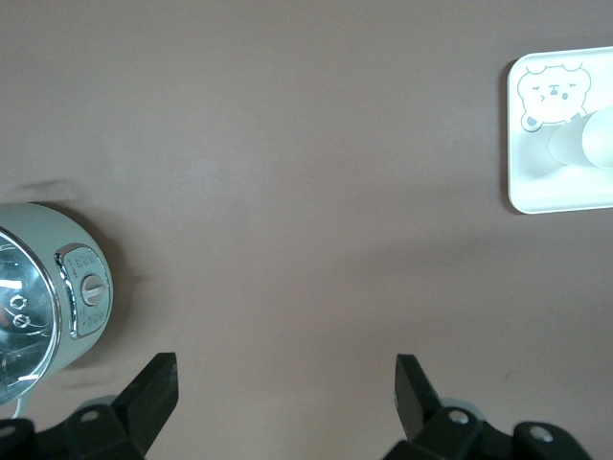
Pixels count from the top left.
[request] I want to know how far the point at (362, 359) is from the camera. A rough figure will do. Reply in plain English.
[reply] The distance from the camera to the point at (362, 359) is 58 cm.
[request] How far away does the point at (145, 418) sit from the point where this was shot? A rough figure will do. Reply in plain English.
[reply] In camera coordinates, the point at (145, 418) has a depth of 12 cm.
[request] Depth estimate for the point at (269, 353), please. A rough figure will do. Reply in plain English.
[reply] Measured from the camera, the point at (269, 353) is 58 cm away.
[request] What's the camera depth reading for the point at (174, 45)? A rough figure will do. Reply in plain English.
[reply] From the viewpoint of this photo, the point at (174, 45) is 52 cm away.
[request] Now find how far the point at (269, 353) is from the point at (174, 45). A rough figure will do. Reply in plain English.
[reply] The distance from the point at (174, 45) to the point at (269, 353) is 47 cm.
[request] In this image, is the point at (386, 82) over 20 cm away from the camera?
[reply] Yes.
[request] please estimate depth for the point at (184, 375)
A rough figure will do. Reply in plain English.
[reply] The z-distance from the camera to the point at (184, 375) is 58 cm.
[request] How far away from the viewer does the point at (386, 23) sit? A rough figure will do. Reply in plain English.
[reply] The point at (386, 23) appears at a camera distance of 51 cm.
